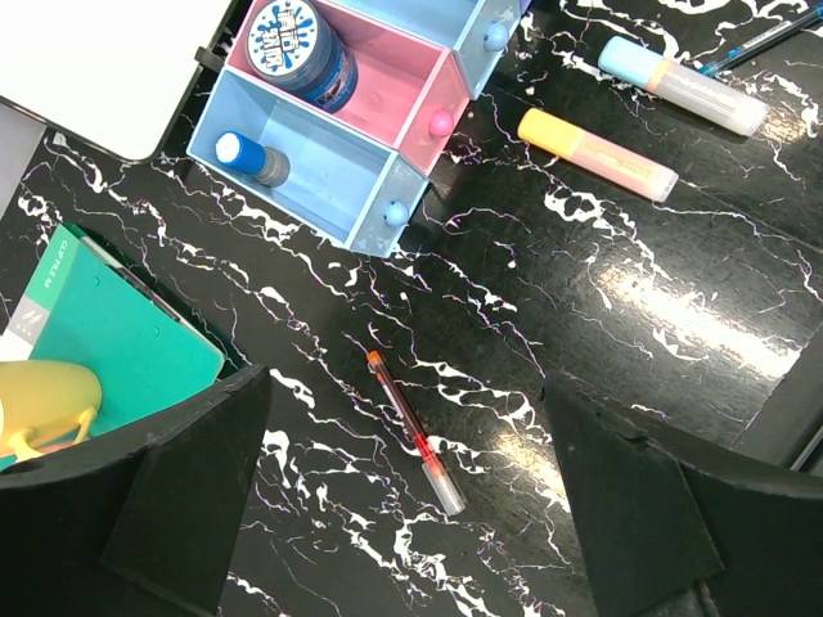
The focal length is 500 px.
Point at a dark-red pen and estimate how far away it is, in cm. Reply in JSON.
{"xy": [412, 431], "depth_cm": 39.6}
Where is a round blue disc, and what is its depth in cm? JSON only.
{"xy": [300, 50], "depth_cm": 36.4}
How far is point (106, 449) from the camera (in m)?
0.083
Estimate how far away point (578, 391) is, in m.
0.124
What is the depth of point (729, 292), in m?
0.345
